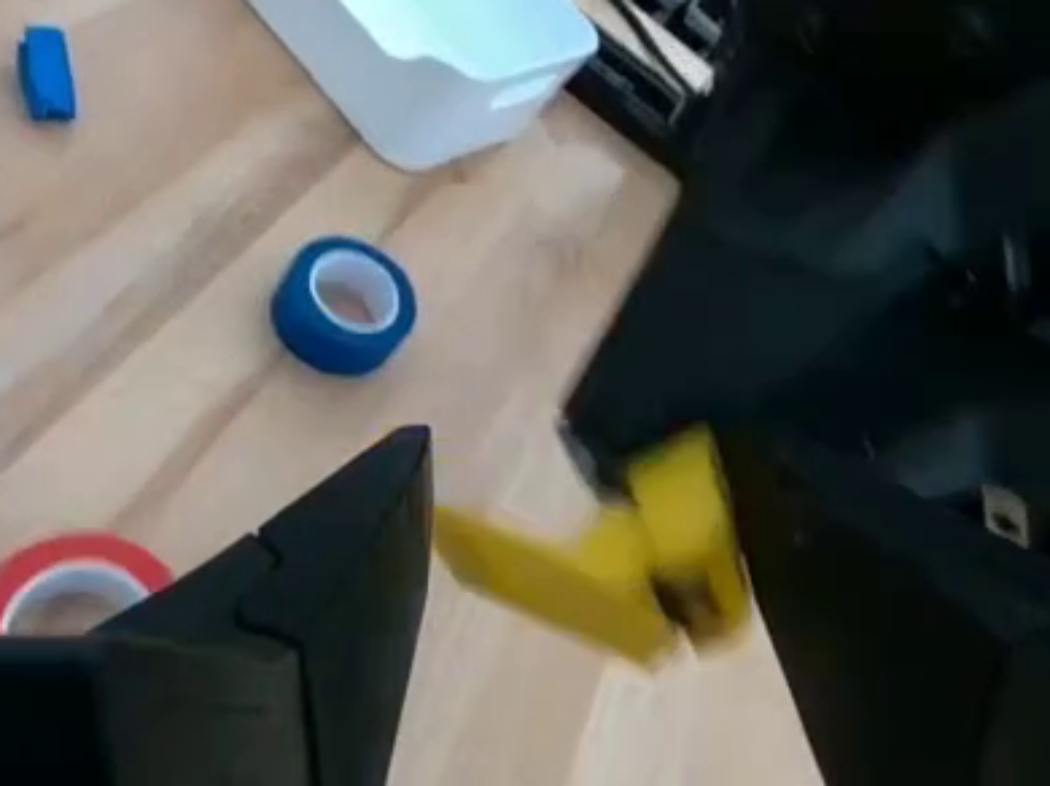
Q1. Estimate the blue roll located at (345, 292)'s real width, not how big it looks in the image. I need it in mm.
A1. 58 mm

